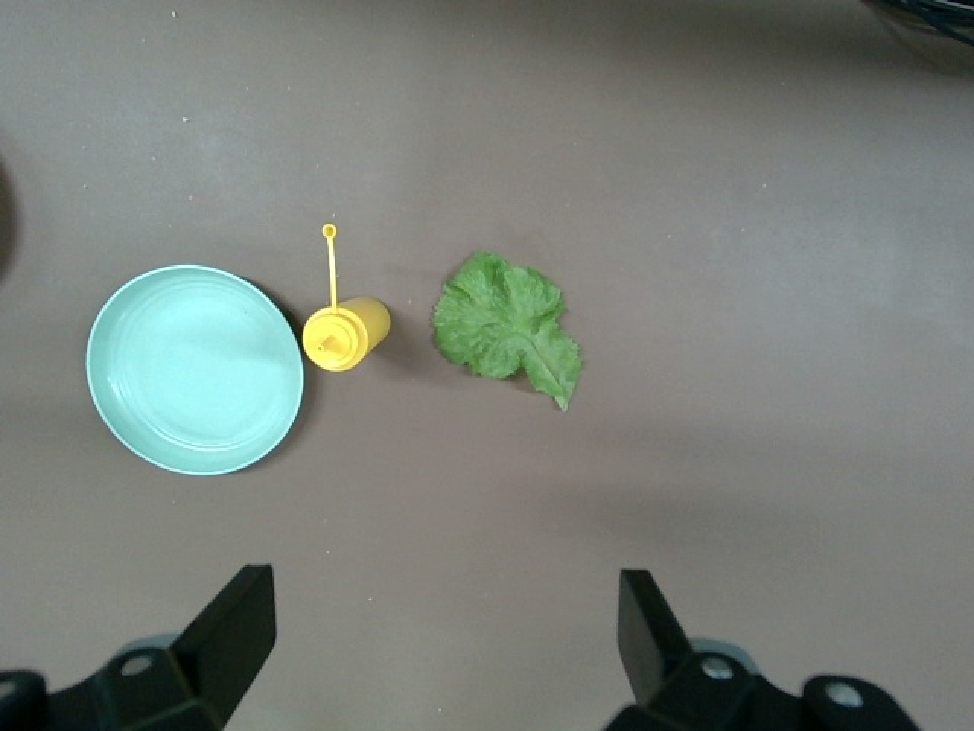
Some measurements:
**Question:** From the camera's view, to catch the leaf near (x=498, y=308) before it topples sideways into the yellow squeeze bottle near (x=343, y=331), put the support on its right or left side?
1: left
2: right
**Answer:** 1

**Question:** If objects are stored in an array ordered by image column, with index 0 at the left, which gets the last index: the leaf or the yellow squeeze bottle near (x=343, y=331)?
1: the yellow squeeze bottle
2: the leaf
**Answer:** 2

